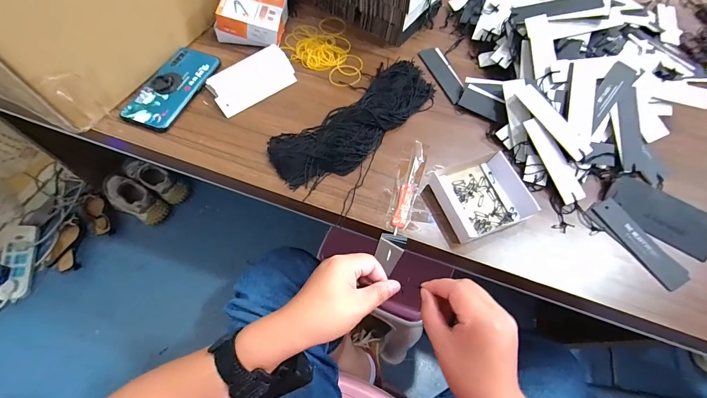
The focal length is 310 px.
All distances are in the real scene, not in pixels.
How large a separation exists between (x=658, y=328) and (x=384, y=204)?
0.464 m

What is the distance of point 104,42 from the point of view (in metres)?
0.405

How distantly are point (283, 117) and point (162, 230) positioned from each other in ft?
3.156

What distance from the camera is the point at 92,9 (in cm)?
37.6

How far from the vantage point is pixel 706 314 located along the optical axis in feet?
1.362

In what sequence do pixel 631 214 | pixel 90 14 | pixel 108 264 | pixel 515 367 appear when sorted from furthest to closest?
pixel 108 264 > pixel 631 214 > pixel 90 14 > pixel 515 367

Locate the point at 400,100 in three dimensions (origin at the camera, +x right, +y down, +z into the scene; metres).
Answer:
(0.070, -0.149, 0.470)

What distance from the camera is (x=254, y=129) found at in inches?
17.85

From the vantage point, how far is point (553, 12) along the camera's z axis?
0.484 metres

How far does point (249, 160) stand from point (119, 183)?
3.228 ft

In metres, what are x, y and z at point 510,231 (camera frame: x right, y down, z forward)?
(0.205, 0.043, 0.406)

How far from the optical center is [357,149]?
42.4 centimetres

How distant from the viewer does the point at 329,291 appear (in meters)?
0.293

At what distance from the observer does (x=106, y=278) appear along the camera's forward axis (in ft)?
3.555

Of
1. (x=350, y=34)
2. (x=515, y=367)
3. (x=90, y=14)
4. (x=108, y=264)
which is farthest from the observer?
(x=108, y=264)

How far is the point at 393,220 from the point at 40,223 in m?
1.368

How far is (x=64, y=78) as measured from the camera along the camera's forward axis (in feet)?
1.250

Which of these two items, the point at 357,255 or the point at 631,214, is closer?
the point at 357,255

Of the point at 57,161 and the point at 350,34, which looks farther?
the point at 57,161

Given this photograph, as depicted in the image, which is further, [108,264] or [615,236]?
[108,264]

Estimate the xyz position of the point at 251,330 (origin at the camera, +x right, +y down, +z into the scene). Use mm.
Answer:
(-96, 123, 291)

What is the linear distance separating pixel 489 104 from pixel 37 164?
144.8 centimetres

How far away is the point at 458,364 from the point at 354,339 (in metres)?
0.607
